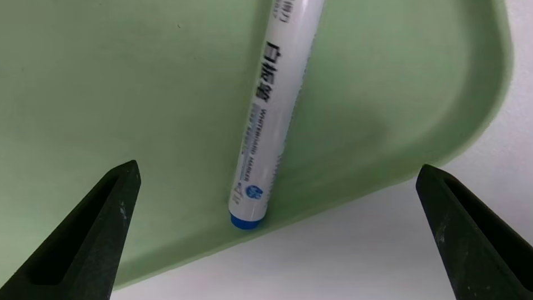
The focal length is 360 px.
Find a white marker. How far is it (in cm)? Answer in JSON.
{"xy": [244, 200], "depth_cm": 14.8}
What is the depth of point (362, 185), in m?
0.150
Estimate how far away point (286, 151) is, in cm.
15.1
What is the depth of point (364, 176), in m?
0.150
